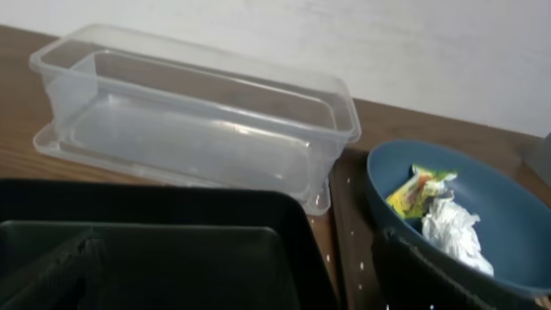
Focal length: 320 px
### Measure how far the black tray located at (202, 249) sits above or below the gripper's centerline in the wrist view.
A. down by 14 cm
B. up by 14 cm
A

